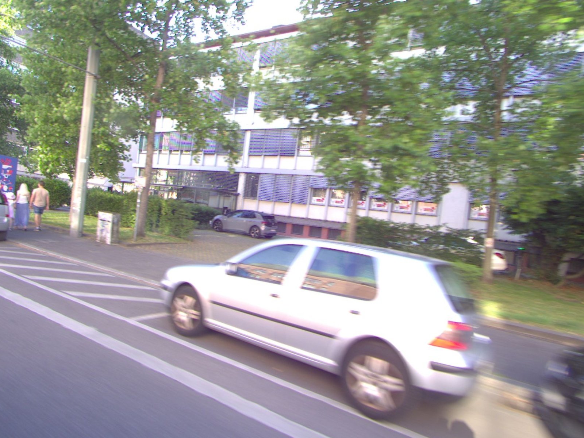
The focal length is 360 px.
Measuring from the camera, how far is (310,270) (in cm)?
381

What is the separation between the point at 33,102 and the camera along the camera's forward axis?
16.1m

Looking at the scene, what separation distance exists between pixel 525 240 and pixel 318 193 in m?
13.4

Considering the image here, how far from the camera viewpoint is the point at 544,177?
9196 millimetres

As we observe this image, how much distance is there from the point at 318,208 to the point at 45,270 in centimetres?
1957

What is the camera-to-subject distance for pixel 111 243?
1206cm

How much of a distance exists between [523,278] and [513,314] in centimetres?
977

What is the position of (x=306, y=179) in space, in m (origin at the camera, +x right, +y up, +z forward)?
(1.02, 2.74, 25.88)

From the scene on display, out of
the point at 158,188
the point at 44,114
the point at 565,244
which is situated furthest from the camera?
the point at 158,188

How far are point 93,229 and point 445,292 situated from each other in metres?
14.4

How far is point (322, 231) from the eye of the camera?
25405 mm

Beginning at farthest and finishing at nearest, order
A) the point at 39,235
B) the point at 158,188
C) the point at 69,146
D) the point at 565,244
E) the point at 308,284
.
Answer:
1. the point at 158,188
2. the point at 69,146
3. the point at 565,244
4. the point at 39,235
5. the point at 308,284

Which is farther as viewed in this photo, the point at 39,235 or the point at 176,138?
the point at 176,138

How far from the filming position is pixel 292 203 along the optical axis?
2658 cm

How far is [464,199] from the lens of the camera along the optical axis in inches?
827

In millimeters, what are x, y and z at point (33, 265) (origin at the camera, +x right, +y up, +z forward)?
(-5785, -988, 7819)

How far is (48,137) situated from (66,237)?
4.77 metres

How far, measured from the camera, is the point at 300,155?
87.1 feet

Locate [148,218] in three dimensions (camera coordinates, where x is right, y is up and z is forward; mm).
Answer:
(-6738, 23, 16680)

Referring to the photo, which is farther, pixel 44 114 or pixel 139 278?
pixel 44 114

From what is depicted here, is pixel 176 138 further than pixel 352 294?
Yes

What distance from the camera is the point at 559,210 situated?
1343 cm

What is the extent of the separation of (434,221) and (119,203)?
18.8 meters
